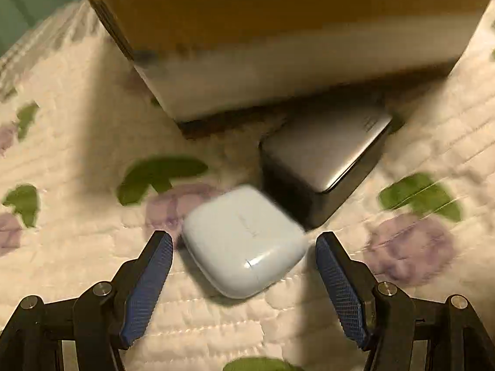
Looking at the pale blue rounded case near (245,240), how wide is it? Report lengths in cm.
4.2 cm
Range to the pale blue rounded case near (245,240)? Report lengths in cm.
10.3 cm
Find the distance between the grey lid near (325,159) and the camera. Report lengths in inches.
4.3 in
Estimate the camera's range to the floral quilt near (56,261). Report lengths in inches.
4.6 in
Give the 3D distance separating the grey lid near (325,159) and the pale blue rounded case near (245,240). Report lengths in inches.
1.8 in
